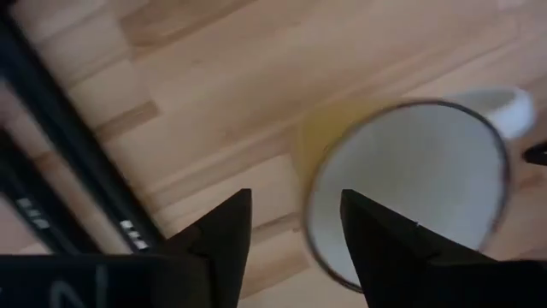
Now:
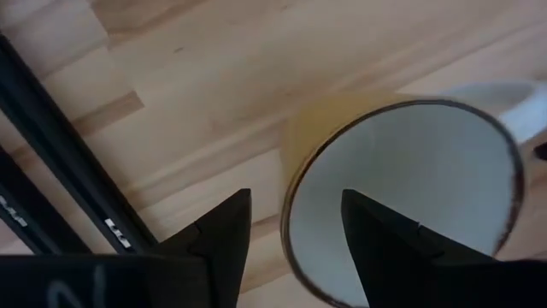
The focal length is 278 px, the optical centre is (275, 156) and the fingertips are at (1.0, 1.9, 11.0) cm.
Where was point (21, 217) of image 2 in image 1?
[45, 219]
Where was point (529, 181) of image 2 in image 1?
[518, 182]
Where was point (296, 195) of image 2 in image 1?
[311, 194]
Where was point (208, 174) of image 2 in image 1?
[220, 178]
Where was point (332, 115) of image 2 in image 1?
[337, 120]
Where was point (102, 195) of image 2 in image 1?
[118, 198]
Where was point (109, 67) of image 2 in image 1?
[131, 77]
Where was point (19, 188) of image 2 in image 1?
[41, 191]
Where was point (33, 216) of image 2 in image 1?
[53, 218]
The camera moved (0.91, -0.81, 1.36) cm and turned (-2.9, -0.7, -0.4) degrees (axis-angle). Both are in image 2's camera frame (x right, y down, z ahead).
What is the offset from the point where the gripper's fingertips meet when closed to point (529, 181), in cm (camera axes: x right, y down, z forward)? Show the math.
Same point in image 1: (518, 182)
Lens distortion: small, but the parallax is too slight for a reliable depth
Depth: about 22.7 cm
Right of the camera: about 21.1 cm
Down from the camera: about 2.1 cm
From the fingertips = (right, down, depth) - fingertips = (21.1, 2.1, 22.7) - (1.0, 1.9, 11.0) = (20.1, 0.2, 11.7) cm
Between the fingers? no
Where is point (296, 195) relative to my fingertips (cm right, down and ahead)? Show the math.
Same point in image 1: (311, 194)
Lens distortion: small
Corrected for the turn = (311, 194) rotated by (2.9, 0.7, 0.4) degrees = (314, 180)
Disparity in x = 314 - 296 = 18 px
Pixels from centre = 314 - 275 = 39 px
Depth = (focal length * move right - pixels from centre * move ahead) / disparity = (278 * 0.91 - 39 * 1.36) / 18 = (252.98 - 53.04) / 18 = 199.94 / 18 = 11.1 cm
Right of the camera = (x - centre x) * depth / focal length = (296 - 275) * 11.1 / 278 = 0.8 cm
Down from the camera = (y - centre y) * depth / focal length = (195 - 156) * 11.1 / 278 = 1.6 cm
From the fingertips = (right, down, depth) - fingertips = (0.8, 1.6, 11.1) - (1.0, 1.9, 11.0) = (-0.2, -0.3, 0.1) cm
Between the fingers? yes
